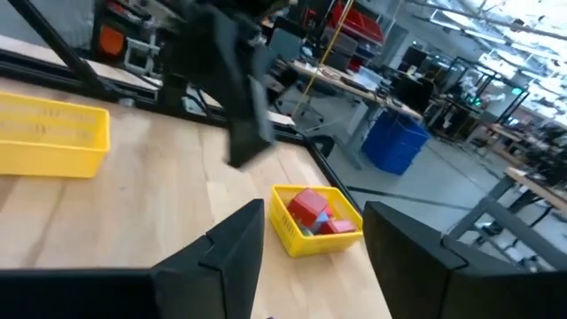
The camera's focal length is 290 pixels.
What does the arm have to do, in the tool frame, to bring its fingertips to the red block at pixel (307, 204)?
2.2 centimeters to the right, then 15.4 centimeters down, then 28.0 centimeters forward
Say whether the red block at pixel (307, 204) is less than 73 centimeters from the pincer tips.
yes
